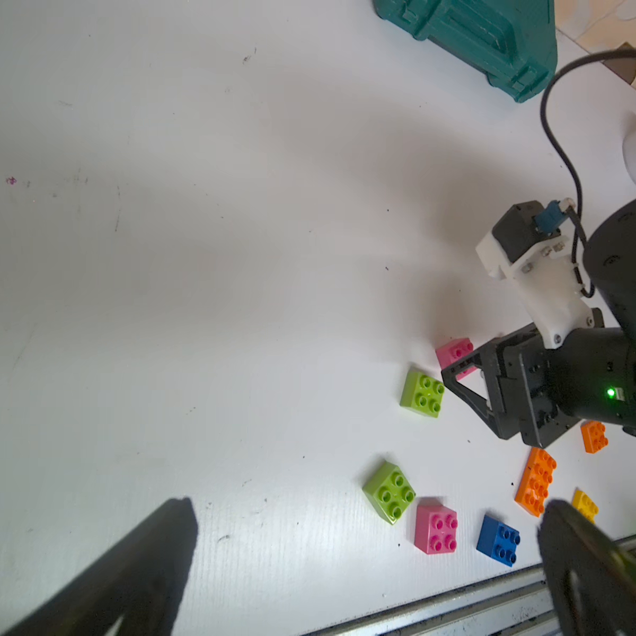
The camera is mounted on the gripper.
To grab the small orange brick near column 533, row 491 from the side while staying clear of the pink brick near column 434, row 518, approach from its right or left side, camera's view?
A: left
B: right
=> B: right
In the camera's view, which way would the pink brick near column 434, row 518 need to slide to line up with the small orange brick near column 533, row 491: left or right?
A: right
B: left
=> A: right
